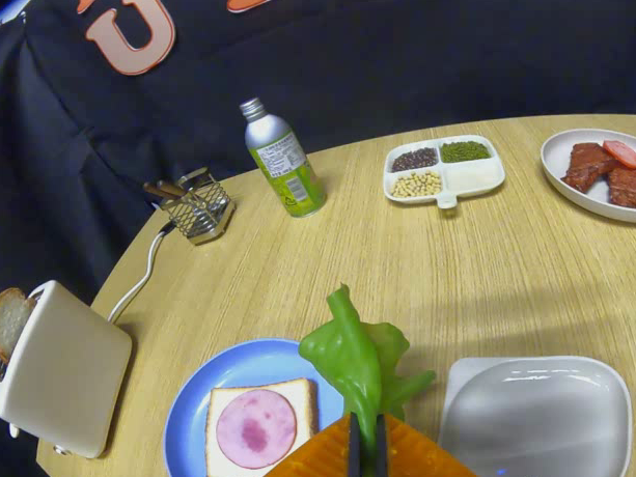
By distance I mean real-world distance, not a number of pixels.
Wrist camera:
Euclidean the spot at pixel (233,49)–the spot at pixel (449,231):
24.1 in
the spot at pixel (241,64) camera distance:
24.7 in
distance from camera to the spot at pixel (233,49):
23.5 in
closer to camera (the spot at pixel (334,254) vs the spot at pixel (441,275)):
the spot at pixel (441,275)
